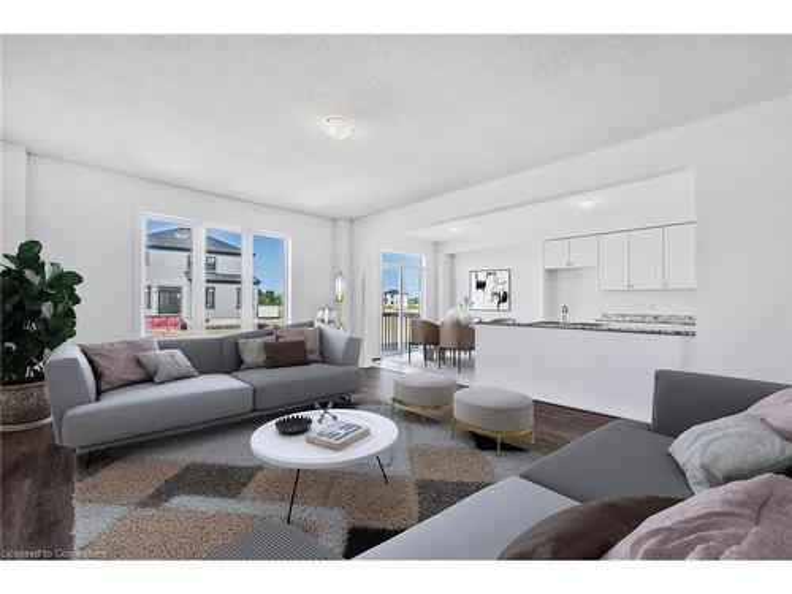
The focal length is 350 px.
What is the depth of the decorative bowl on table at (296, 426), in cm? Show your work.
Edges: (275, 427), (312, 421)
Actual size ≈ 21.1 cm
Size in the image = √((312 - 275)² + (427 - 421)²) = 37 px
Depth = focal length × actual size / size in the image = 350 × 21.1 / 37 = 199.6 cm
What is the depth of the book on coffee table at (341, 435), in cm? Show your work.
Edges: (311, 444), (363, 425)
Actual size ≈ 29.2 cm
Size in the image = √((363 - 311)² + (444 - 425)²) = 55 px
Depth = focal length × actual size / size in the image = 350 × 29.2 / 55 = 185.8 cm
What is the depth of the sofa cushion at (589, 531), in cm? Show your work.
Edges: (499, 558), (680, 499)
Actual size ≈ 41.0 cm
Size in the image = √((680 - 499)² + (558 - 499)²) = 190 px
Depth = focal length × actual size / size in the image = 350 × 41.0 / 190 = 75.5 cm
